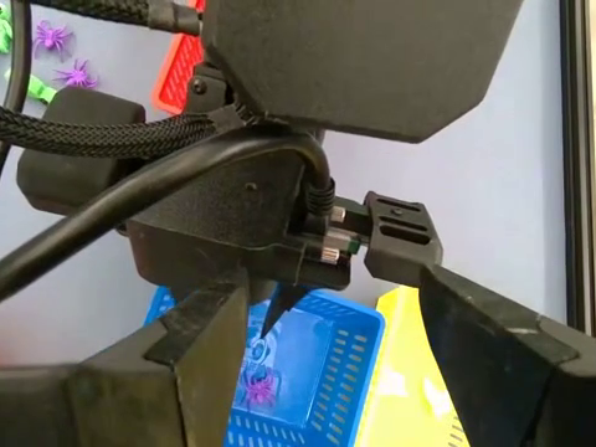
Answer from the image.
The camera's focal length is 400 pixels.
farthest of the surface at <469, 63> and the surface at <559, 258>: the surface at <559, 258>
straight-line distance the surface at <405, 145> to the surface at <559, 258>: 19.5 cm
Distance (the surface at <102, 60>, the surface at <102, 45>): 1.3 cm
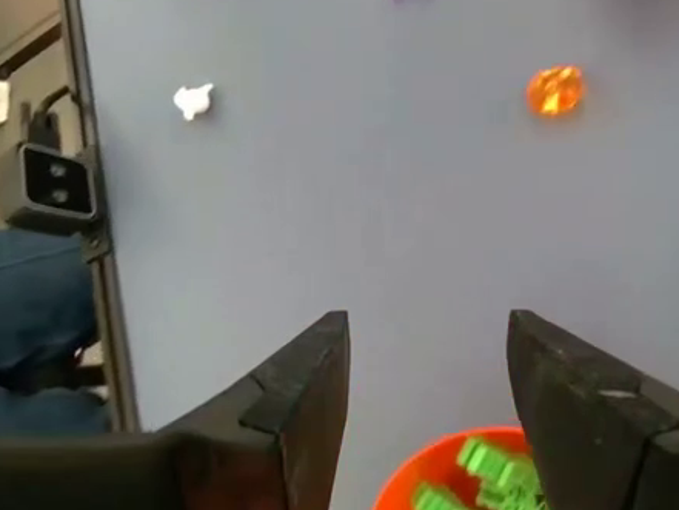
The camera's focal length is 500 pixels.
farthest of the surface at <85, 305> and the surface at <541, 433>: the surface at <85, 305>
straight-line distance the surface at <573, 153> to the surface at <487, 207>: 4.5 cm
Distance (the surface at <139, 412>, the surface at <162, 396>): 2.0 cm
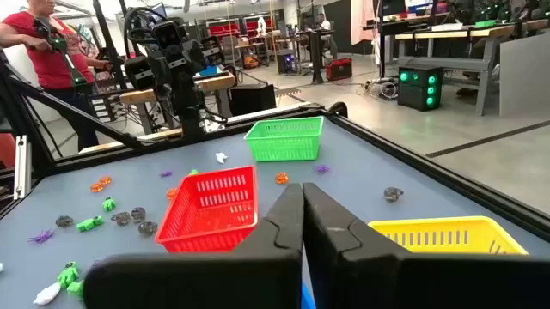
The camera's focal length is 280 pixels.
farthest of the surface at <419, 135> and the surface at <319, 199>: the surface at <419, 135>
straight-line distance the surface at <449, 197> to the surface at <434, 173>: 6.0 cm
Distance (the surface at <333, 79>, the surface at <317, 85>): 26.0 cm
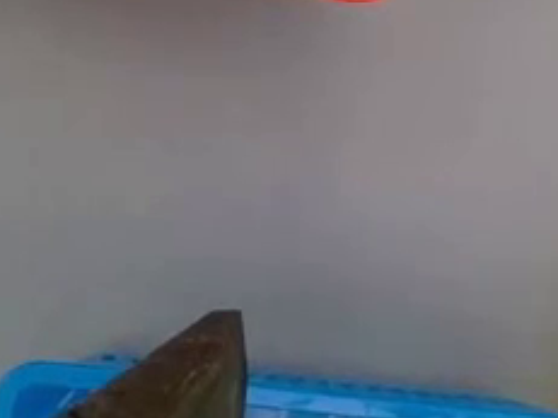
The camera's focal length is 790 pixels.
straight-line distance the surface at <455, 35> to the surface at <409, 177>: 4.2 cm
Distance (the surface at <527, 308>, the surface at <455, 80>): 7.1 cm
